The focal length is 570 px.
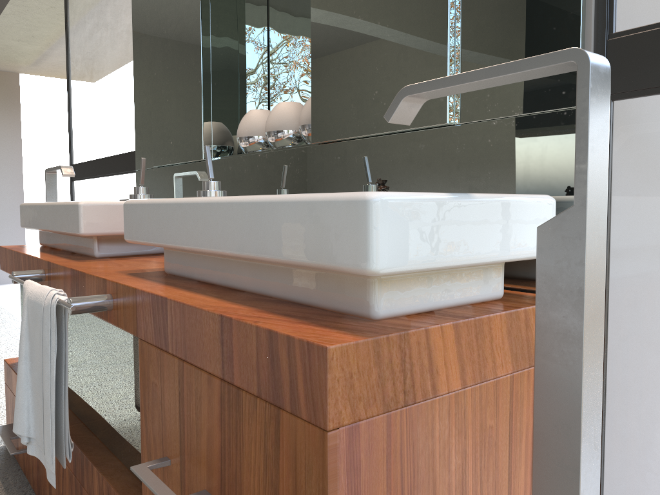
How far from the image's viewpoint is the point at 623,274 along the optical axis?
4.76m

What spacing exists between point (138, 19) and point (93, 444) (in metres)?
1.55

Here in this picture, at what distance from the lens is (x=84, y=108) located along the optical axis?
483cm

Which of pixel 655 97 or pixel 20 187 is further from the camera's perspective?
pixel 20 187

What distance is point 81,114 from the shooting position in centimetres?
490

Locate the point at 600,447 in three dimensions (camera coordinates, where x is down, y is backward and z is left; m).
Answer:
(0.20, -0.57, -0.27)

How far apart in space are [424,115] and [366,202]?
50 cm

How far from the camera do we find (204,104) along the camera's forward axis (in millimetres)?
1719

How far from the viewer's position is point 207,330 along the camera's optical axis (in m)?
0.75

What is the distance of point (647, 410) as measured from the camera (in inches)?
177

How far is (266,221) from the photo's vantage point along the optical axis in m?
0.73

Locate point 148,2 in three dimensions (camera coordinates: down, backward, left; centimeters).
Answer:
(-86, -205, 65)

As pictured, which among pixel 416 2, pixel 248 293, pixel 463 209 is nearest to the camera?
pixel 463 209

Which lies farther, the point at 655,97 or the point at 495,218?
the point at 655,97

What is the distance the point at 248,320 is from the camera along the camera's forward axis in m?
0.67

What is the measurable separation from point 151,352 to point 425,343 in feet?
1.57

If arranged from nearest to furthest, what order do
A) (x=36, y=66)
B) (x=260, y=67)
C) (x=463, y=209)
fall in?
(x=463, y=209), (x=260, y=67), (x=36, y=66)

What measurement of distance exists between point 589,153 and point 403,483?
15.4 inches

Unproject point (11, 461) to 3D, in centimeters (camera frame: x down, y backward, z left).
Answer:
(73, -189, 106)

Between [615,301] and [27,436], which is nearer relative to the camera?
[27,436]

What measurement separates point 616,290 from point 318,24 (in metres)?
4.31

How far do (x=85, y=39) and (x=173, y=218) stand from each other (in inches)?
306

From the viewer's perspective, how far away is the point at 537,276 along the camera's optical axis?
1.88 feet
